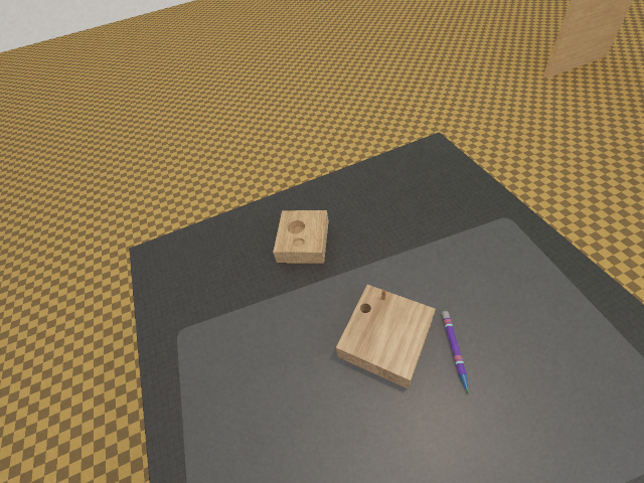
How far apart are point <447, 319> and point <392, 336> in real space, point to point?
101 millimetres.
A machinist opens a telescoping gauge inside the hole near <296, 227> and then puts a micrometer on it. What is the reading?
35 millimetres.
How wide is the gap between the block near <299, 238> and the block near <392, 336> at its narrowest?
108 millimetres.
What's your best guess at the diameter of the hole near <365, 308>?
17 millimetres.
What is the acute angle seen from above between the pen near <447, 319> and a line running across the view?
87 degrees.
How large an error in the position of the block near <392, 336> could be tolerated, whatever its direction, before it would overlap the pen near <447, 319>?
15 millimetres.
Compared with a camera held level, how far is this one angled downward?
50 degrees.
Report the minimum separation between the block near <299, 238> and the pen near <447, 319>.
226 millimetres.
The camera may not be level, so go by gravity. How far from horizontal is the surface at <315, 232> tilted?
0 degrees.
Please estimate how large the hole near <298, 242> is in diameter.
22 millimetres.
